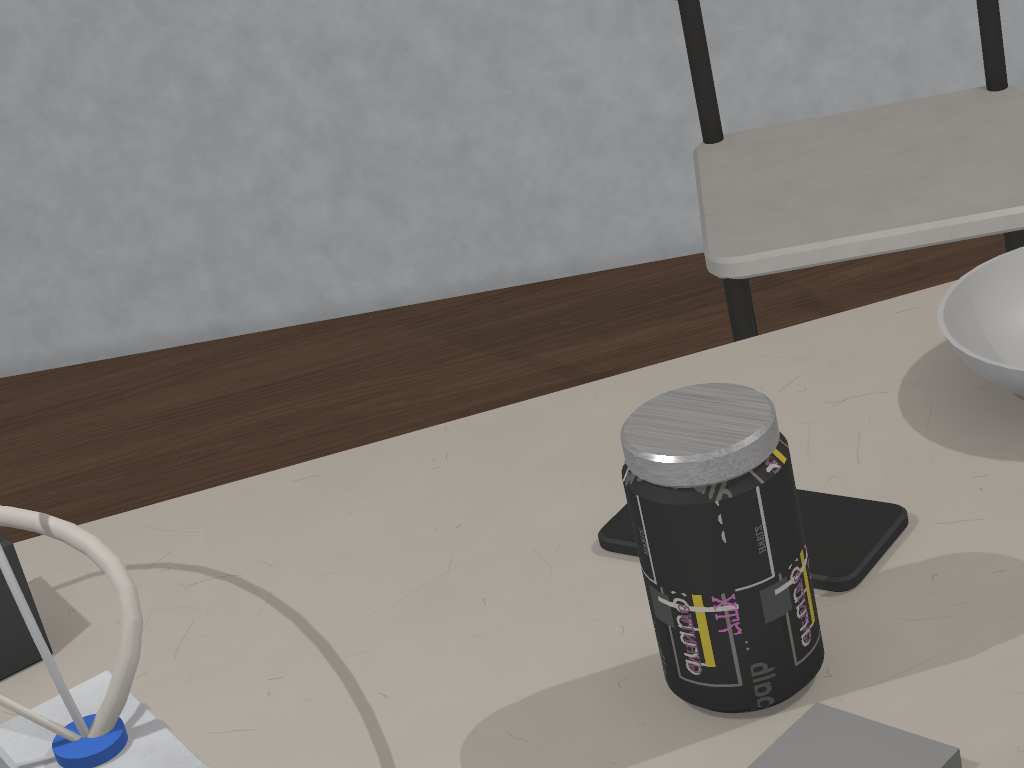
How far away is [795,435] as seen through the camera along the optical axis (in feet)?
3.68

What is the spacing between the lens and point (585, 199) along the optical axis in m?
3.66

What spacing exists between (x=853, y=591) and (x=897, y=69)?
2674 millimetres

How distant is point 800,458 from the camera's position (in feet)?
3.61

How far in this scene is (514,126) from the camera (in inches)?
142.07

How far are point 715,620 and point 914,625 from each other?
11.1 centimetres

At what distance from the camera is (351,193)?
3.67 m

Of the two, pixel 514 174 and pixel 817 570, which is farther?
pixel 514 174

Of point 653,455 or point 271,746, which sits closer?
point 653,455

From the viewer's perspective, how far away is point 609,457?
1.14 meters

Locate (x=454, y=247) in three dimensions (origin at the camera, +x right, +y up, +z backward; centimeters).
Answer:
(-10.0, 23.7, -371.3)

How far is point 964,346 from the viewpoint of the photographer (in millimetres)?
1120

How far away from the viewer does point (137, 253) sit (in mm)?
3739

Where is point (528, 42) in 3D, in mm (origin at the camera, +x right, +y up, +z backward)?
(27, 565, -3541)

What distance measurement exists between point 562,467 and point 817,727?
29.6 cm

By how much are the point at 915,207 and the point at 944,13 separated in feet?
3.44

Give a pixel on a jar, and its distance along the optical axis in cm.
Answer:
(721,547), 87.4 cm

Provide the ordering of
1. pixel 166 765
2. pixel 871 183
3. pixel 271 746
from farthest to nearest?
pixel 871 183 > pixel 271 746 > pixel 166 765
